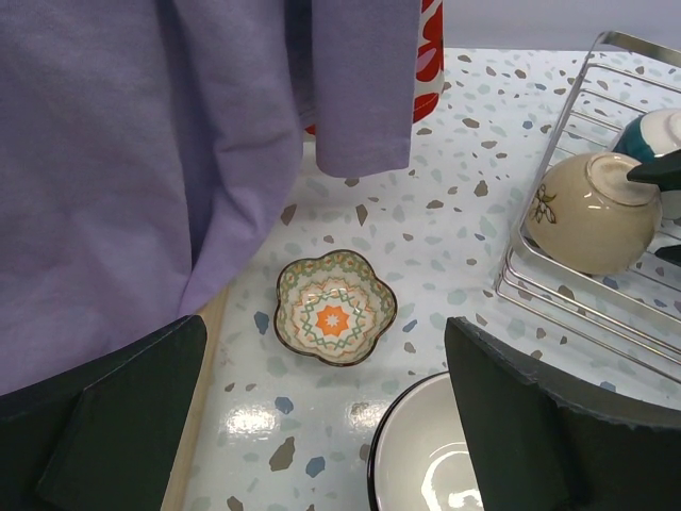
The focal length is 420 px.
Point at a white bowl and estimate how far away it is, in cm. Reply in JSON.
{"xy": [419, 468], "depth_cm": 25.1}
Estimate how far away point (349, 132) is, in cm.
26.3
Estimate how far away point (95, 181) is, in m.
0.24
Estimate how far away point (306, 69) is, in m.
0.26
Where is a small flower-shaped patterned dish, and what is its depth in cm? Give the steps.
Position in the image: (334, 309)
Edges: (278, 286), (390, 324)
Apparent size = √((390 − 278)² + (324 − 286)²) = 118 px
Physical size ≈ 9.6 cm
Distance = focal length × physical size ÷ apparent size = 420 × 9.6 ÷ 118 = 34.2 cm
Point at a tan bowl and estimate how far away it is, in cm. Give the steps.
Position in the image: (594, 220)
Edges: (542, 183), (652, 238)
Apparent size = √((652 − 542)² + (238 − 183)²) = 123 px
Physical size ≈ 10.0 cm
Distance = focal length × physical size ÷ apparent size = 420 × 10.0 ÷ 123 = 34.1 cm
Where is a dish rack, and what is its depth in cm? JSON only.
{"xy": [628, 313], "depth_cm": 38.4}
